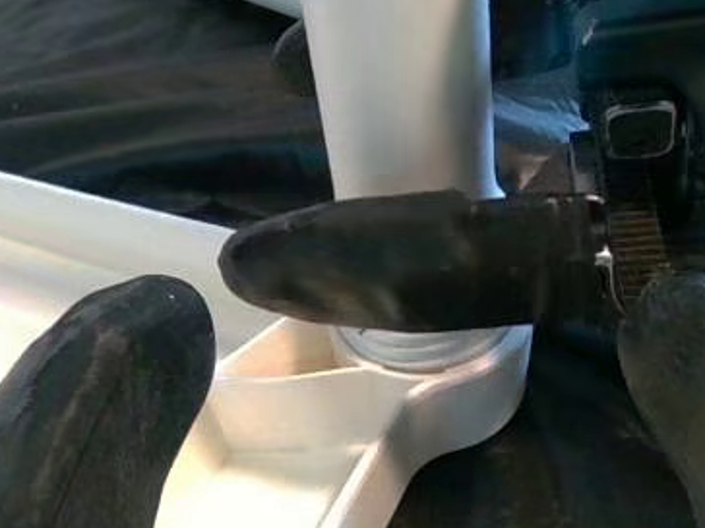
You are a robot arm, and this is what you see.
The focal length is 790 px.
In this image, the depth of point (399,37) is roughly 5.4 in.
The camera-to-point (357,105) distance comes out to 5.9 in.
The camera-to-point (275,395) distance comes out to 7.2 in.
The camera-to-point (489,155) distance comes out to 6.3 in.
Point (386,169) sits 6.1 in from the camera.
